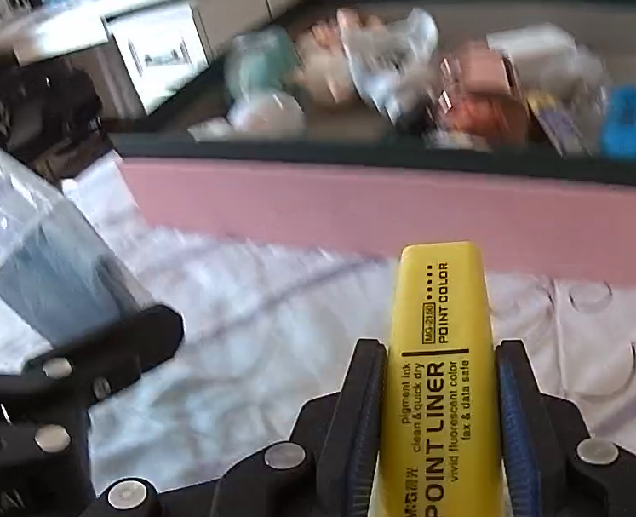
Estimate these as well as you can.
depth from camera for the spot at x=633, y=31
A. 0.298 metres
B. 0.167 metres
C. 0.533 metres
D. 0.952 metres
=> A
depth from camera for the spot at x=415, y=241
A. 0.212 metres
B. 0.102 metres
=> A
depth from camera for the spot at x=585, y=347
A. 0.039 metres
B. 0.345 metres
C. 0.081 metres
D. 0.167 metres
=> D
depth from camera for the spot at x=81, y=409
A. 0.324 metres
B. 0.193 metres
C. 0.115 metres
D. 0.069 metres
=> C
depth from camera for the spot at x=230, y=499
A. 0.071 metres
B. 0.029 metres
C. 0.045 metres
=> A
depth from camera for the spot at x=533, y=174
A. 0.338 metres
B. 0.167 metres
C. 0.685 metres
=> B
